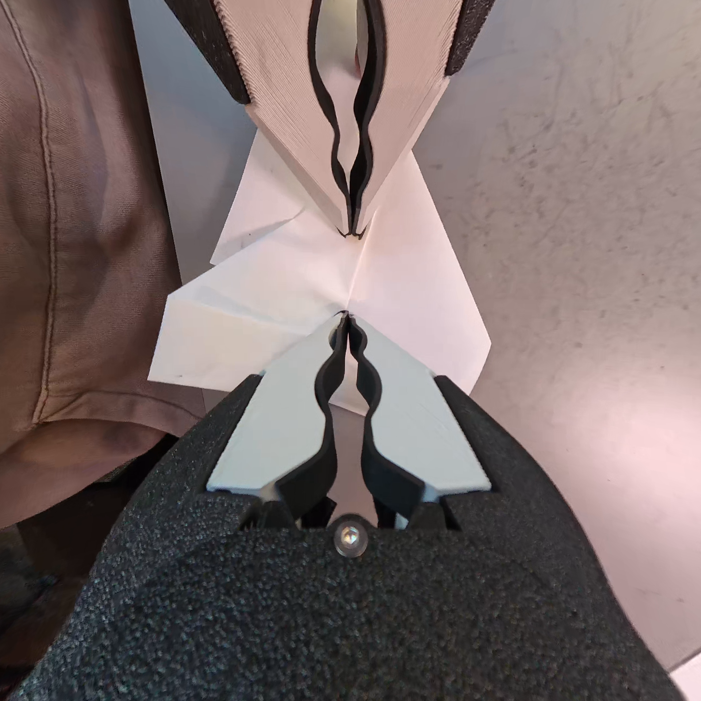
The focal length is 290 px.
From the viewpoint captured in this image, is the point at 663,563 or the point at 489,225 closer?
the point at 489,225

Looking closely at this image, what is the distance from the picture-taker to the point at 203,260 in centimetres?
15.0

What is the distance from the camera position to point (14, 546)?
109.6 centimetres

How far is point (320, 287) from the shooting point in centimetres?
15.0

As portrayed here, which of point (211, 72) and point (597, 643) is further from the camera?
point (211, 72)

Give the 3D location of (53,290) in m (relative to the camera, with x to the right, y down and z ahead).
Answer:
(-0.151, -0.030, 0.150)

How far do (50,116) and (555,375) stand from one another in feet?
0.917

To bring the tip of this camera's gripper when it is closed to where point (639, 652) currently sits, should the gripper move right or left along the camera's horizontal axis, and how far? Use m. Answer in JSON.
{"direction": "right", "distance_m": 0.042}

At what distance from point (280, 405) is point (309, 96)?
0.289 feet

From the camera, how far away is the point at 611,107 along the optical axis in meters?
0.126

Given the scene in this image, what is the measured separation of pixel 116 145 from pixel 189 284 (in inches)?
3.50

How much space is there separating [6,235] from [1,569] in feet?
5.804

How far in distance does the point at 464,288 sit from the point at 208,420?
127 millimetres

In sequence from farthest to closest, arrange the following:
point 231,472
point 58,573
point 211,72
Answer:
point 58,573
point 211,72
point 231,472

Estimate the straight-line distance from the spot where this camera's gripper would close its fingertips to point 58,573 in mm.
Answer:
388

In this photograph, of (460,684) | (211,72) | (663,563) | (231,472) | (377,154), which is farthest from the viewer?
(663,563)

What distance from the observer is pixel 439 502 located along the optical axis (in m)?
0.062

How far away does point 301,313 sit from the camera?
0.498ft

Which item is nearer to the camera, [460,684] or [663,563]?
[460,684]

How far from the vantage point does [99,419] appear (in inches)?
7.81

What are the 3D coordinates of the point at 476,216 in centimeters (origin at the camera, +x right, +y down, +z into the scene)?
(6.0, -6.3, 13.9)

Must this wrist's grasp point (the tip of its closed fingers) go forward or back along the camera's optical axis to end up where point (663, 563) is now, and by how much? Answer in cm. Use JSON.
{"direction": "forward", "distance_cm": 2.6}

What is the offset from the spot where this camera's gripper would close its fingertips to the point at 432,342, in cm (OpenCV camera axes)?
(4.3, 1.0, 0.2)

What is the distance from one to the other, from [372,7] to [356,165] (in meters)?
0.044

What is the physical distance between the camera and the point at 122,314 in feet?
0.563

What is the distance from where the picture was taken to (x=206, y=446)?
2.87 inches

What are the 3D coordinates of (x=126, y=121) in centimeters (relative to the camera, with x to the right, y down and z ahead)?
(-11.9, -12.1, 15.6)
